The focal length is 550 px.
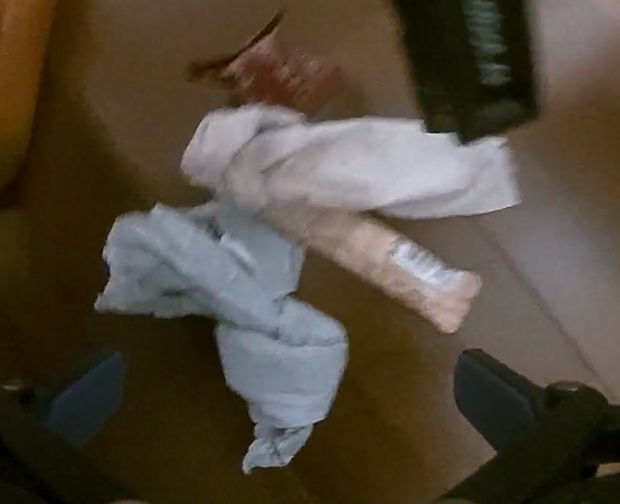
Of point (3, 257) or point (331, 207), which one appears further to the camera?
point (3, 257)

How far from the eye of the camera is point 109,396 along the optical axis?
0.11m

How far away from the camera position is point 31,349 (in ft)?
0.89

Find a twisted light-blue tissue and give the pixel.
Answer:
(262, 316)

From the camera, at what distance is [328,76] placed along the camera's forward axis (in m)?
0.26

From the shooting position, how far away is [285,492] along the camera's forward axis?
24.8cm

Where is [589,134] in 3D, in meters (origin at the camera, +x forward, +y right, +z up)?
(0.252, 0.143, 0.059)

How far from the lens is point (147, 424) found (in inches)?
10.19

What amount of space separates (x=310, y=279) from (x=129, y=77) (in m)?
0.15

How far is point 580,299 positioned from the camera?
24.3cm

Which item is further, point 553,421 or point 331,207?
point 331,207

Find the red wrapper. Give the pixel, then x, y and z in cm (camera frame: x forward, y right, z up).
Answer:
[284,70], at (24.7, -1.2, 8.4)

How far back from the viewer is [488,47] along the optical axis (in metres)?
0.09

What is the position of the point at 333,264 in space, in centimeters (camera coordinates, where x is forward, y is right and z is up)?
(25.8, 1.1, -0.6)

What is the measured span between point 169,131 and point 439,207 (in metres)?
0.14

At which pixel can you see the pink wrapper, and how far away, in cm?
(403, 271), 24.2 cm

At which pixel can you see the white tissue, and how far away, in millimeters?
[351, 167], 238 millimeters

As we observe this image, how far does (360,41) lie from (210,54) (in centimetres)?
8.0

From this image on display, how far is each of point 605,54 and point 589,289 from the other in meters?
0.13

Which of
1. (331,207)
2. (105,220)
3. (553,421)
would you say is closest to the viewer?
(553,421)

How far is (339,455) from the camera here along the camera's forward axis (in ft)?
0.81
